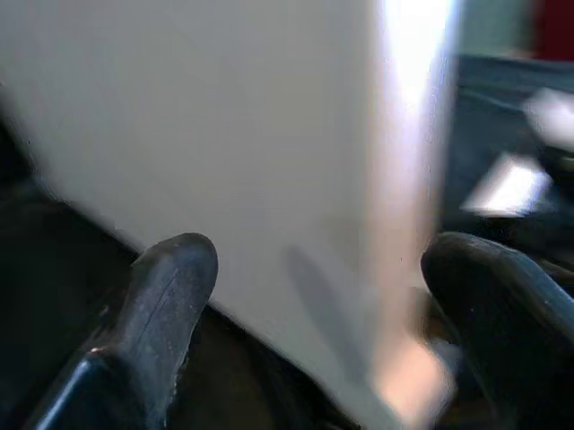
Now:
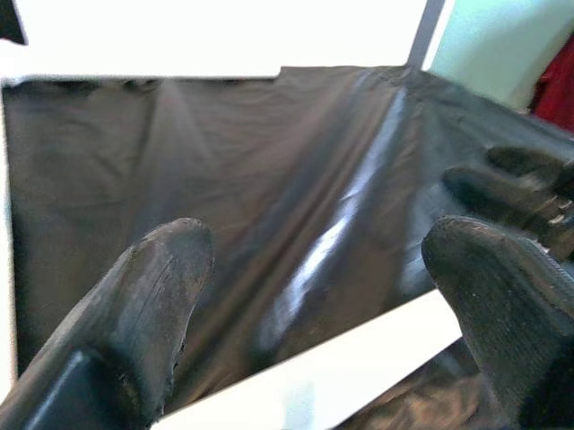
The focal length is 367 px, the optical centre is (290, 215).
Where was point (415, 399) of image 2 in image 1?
hidden
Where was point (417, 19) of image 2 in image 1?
out of view
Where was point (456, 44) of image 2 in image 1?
out of view
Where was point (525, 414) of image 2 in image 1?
on the gripper
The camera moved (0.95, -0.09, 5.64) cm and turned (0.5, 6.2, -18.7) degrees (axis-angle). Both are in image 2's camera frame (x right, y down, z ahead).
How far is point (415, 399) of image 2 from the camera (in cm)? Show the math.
Same point in image 1: hidden, so can't triangulate
Depth ~ 22.2 cm
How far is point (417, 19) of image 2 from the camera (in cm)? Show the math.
Same point in image 1: out of view, so can't triangulate
Depth ~ 81.9 cm
